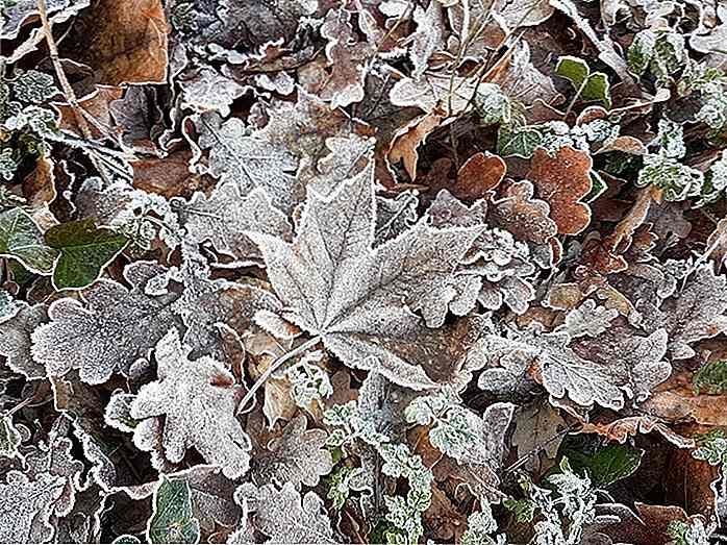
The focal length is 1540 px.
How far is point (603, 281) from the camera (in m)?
0.785
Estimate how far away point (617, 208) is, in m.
0.816
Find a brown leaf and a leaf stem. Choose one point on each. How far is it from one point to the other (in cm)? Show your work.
Brown leaf: pixel (563, 187), depth ≈ 77.9 cm
Leaf stem: pixel (276, 368), depth ≈ 73.9 cm
Gap in the image plane ≈ 16.8 cm
Depth gap = 77.9 - 73.9 = 4.0 cm
Total distance = sqrt(gap in the image plane^2 + depth gap^2) = sqrt(16.8^2 + 4.0^2) = 17.3 cm
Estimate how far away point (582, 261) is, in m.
0.800
